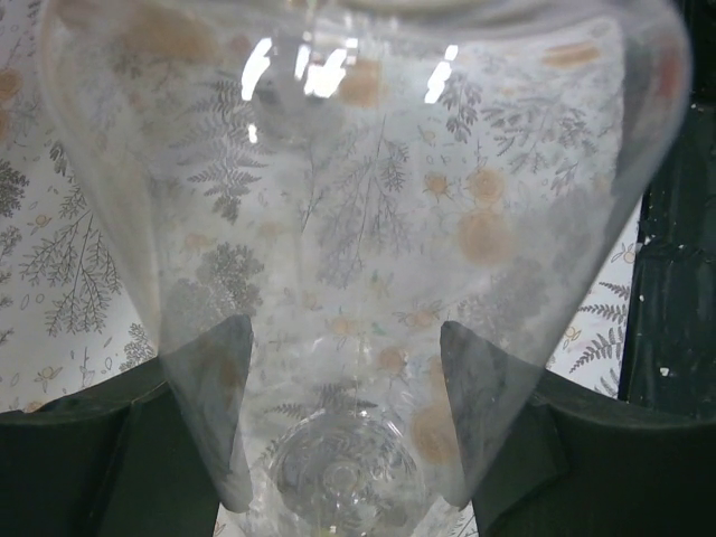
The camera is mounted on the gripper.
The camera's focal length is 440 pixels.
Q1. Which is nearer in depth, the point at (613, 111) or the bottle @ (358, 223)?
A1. bottle @ (358, 223)

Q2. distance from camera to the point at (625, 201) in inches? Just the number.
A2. 13.2

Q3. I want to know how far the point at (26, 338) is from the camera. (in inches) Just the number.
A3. 12.4

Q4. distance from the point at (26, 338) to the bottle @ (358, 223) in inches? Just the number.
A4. 10.0

